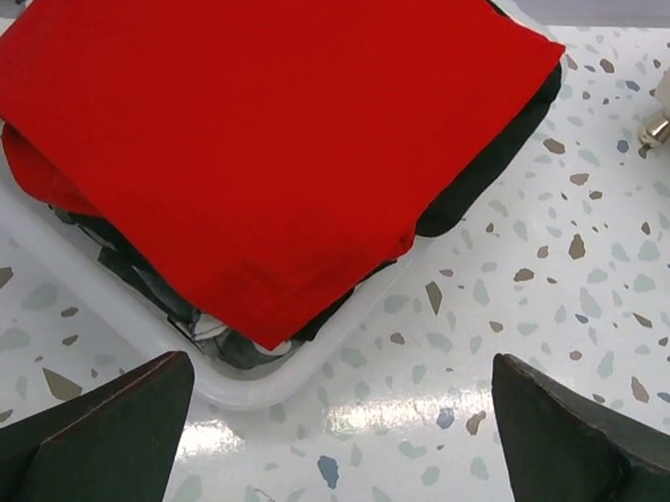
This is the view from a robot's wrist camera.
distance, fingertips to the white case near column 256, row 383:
12 centimeters
